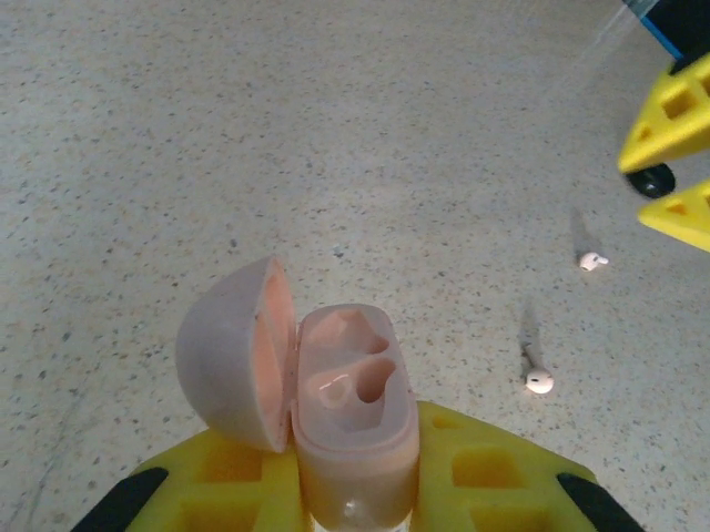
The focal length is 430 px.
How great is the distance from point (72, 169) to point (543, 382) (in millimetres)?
310

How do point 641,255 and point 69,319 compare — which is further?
point 641,255

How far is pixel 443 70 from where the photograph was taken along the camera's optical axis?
423 mm

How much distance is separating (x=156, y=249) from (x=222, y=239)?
0.117 ft

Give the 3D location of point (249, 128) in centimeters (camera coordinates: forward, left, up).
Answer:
(30.3, 7.5, 9.7)

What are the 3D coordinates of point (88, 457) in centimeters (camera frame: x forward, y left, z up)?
(18.2, 11.3, -8.2)

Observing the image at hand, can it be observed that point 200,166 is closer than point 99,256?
No

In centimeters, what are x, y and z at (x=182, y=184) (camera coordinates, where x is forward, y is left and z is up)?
(26.3, 10.5, 4.9)

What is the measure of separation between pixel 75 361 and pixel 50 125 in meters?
0.149

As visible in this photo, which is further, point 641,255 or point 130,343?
point 641,255

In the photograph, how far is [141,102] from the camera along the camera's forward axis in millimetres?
284

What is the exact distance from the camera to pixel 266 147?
29.9 cm

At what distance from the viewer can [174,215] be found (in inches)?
9.89

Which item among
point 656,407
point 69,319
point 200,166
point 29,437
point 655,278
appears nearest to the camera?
point 29,437

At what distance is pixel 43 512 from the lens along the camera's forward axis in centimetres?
16.9

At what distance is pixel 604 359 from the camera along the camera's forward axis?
301mm

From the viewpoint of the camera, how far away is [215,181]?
0.892ft

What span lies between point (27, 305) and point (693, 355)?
0.443m

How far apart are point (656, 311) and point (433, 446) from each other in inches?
14.18

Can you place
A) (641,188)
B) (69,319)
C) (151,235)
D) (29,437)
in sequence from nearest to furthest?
(29,437)
(69,319)
(151,235)
(641,188)

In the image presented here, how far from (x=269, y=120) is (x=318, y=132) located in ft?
0.122

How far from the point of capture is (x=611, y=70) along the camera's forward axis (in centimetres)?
55.4

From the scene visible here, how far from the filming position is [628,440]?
0.895 feet
